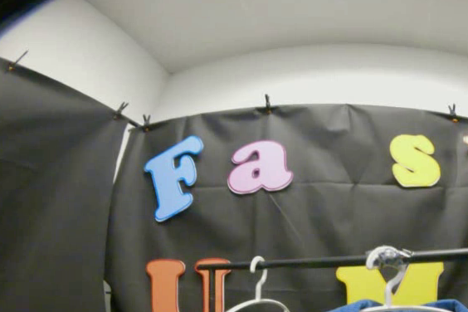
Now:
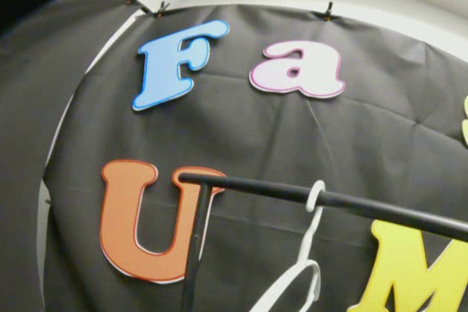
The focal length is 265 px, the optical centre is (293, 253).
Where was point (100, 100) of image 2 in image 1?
[130, 214]
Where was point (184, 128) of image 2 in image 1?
[194, 230]
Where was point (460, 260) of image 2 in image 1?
[423, 279]
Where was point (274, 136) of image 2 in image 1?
[254, 226]
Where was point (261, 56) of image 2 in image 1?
[231, 164]
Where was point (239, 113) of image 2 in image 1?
[228, 214]
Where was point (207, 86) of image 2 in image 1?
[202, 197]
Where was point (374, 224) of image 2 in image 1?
[338, 271]
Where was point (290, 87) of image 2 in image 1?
[256, 187]
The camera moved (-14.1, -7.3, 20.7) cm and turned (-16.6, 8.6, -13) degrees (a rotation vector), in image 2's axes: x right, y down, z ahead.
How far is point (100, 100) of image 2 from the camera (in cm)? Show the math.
In image 1: (130, 214)
Lens distortion: too large to triangulate
Depth by eye ≈ 39.9 cm
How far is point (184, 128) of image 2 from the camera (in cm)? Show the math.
In image 1: (194, 230)
Lens distortion: too large to triangulate
Depth by eye ≈ 46.9 cm
